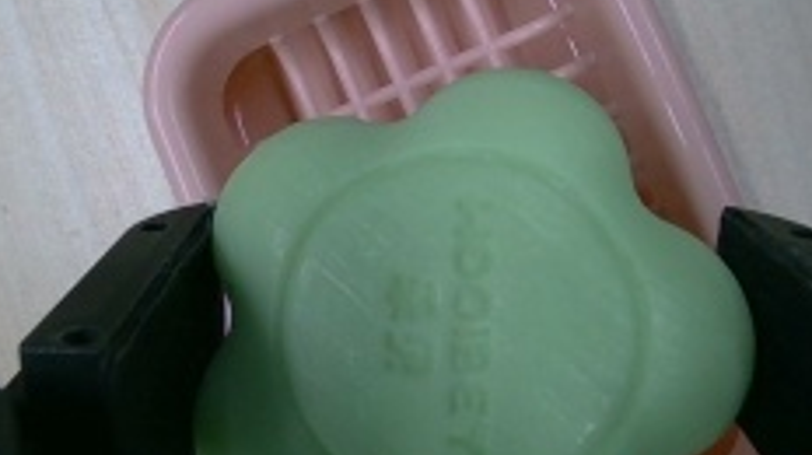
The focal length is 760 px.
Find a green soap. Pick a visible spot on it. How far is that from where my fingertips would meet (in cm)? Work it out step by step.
Where the fingertips would meet: pixel (451, 239), depth ≈ 11.2 cm
Green soap: pixel (488, 358), depth ≈ 7.2 cm
Ahead = object depth − fingertip depth = 7.2 − 11.2 = -4.0 cm
Right of the fingertips ≈ 0.0 cm
Down from the fingertips ≈ 0.9 cm
Total distance = √(ahead² + right² + down²) = √((-4.0)² + 0.0² + 0.9²) = 4.1 cm
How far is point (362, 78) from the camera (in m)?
0.144
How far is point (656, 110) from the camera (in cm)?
12.3
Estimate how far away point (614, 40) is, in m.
0.124
